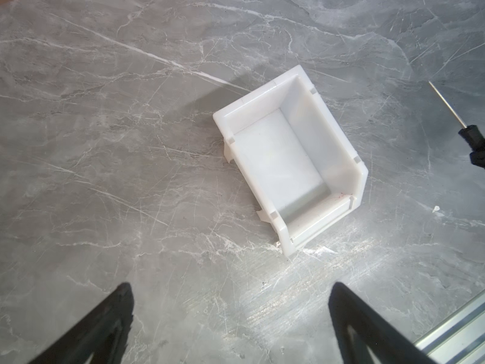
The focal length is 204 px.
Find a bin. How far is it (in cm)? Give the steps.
Position in the image: (256, 94)
Edges: (249, 93), (334, 223)
Size in the image = √((334 - 249)² + (223 - 93)²) = 155 px
Real size ≈ 18.6 cm
Depth = focal length · real size / size in the image = 204 · 18.6 / 155 = 24.5 cm
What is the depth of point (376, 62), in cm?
33.9
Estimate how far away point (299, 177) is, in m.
0.303
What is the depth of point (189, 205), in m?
0.290
